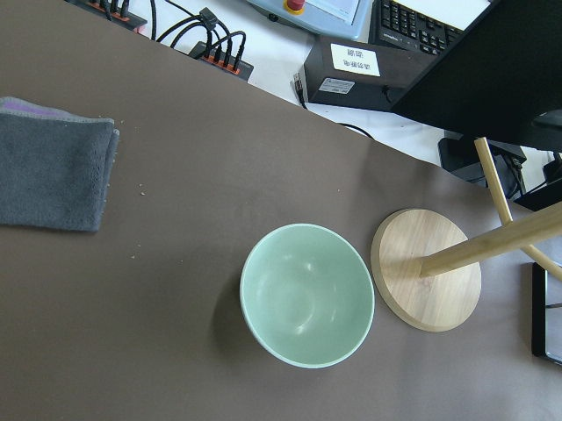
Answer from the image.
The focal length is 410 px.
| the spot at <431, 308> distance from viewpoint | 466 mm. |
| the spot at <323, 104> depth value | 671 mm. |
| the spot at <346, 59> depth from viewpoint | 632 mm. |
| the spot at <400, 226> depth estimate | 493 mm. |
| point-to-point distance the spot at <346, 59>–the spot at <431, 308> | 392 mm. |
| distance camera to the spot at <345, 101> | 666 mm. |
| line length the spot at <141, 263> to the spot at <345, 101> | 429 mm. |
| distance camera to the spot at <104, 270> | 382 mm. |
